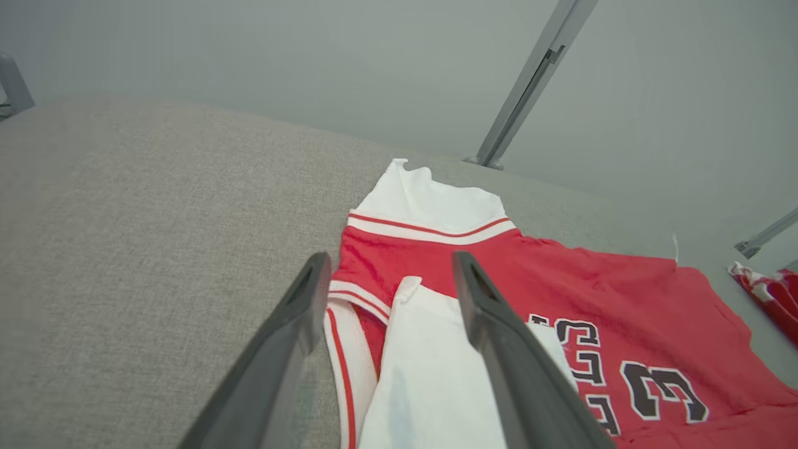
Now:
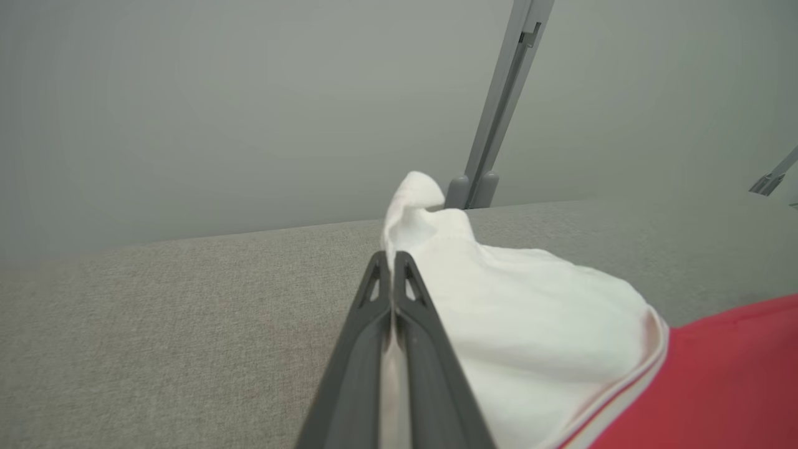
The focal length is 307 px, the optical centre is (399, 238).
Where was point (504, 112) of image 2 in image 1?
[520, 112]
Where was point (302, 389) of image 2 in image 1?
[337, 188]
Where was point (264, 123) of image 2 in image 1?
[333, 64]
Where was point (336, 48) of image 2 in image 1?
[404, 22]
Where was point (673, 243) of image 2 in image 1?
[608, 216]
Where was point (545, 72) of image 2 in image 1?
[560, 87]
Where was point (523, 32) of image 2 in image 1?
[550, 50]
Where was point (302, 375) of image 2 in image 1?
[338, 184]
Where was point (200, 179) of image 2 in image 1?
[270, 96]
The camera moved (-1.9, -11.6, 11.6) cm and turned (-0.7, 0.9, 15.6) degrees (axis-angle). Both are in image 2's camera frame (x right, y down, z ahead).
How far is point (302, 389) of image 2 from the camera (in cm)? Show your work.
Match in image 1: (337, 188)
Lens distortion: small
With the camera's turn undone = (337, 188) rotated by (0.7, -0.9, -15.6) degrees = (320, 203)
Disparity in y = 203 - 389 = -186 px
Pixels from centre = 203 - 238 = -35 px
Depth = (focal length * move down - pixels from centre * move ahead) / disparity = (307 * (-11.6) - (-35) * 11.6) / (-186) = (-3561.2 - (-406)) / (-186) = -3155.2 / (-186) = 17.0 cm
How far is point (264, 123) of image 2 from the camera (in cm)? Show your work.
Match in image 1: (333, 64)
Lens distortion: small
With the camera's turn undone = (333, 64) rotated by (0.7, -0.9, -15.6) degrees = (282, 83)
Disparity in y = 83 - 123 = -40 px
Pixels from centre = 83 - 238 = -155 px
Depth = (focal length * move down - pixels from centre * move ahead) / disparity = (307 * (-11.6) - (-155) * 11.6) / (-40) = (-3561.2 - (-1798)) / (-40) = -1763.2 / (-40) = 44.1 cm
